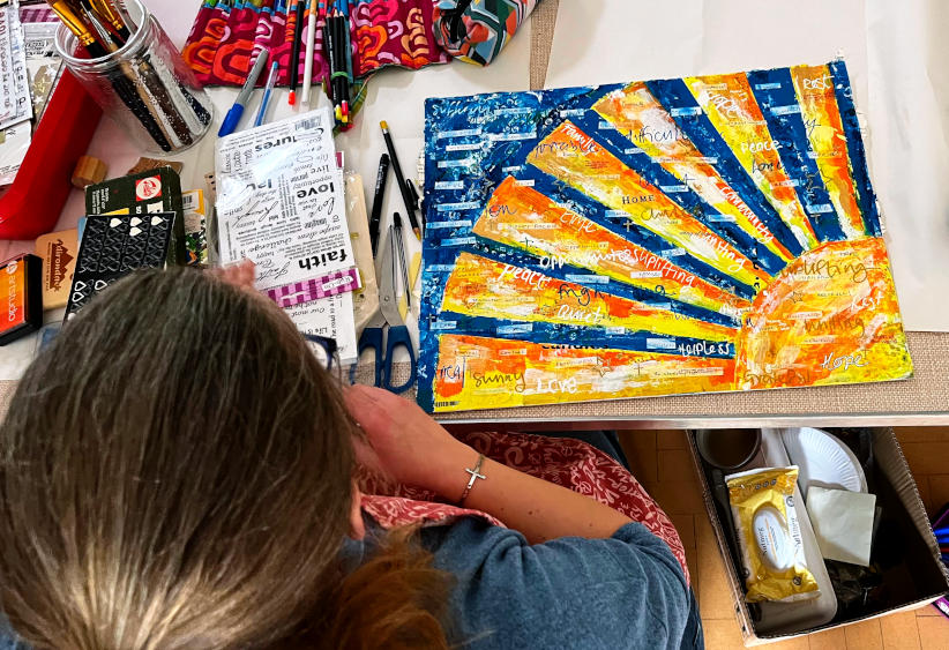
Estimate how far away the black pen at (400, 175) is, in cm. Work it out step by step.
Opposite edges: (382, 120), (421, 238)
True span across the line of sight: about 15.5 cm
Apparent span = sqrt((421 - 382)^2 + (238 - 120)^2) = 124 px
Focal length: about 680 px
Depth = focal length * true span / apparent span = 680 * 15.5 / 124 = 85.0 cm
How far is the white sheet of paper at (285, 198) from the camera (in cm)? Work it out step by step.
Opposite edges: (287, 117), (286, 286)
True span across the line of sight: about 21.0 cm
Apparent span = sqrt((287 - 286)^2 + (286 - 117)^2) = 169 px
Depth = focal length * true span / apparent span = 680 * 21.0 / 169 = 84.5 cm
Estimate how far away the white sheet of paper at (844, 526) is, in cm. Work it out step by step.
Opposite edges: (840, 489), (840, 562)
True span across the line of sight: about 11.6 cm
Apparent span = 562 - 489 = 73 px
Depth = focal length * true span / apparent span = 680 * 11.6 / 73 = 108.1 cm
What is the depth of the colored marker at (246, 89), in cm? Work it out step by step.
Opposite edges: (266, 50), (223, 137)
True span across the line of sight: about 13.1 cm
Apparent span = sqrt((266 - 223)^2 + (137 - 50)^2) = 97 px
Depth = focal length * true span / apparent span = 680 * 13.1 / 97 = 91.8 cm
